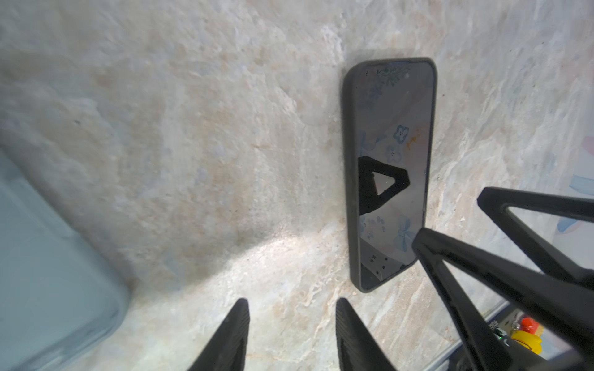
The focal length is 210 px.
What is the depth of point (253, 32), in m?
0.10
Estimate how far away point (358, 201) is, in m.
0.14
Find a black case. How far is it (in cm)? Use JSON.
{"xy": [349, 167], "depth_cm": 13.2}
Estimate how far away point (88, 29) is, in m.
0.07
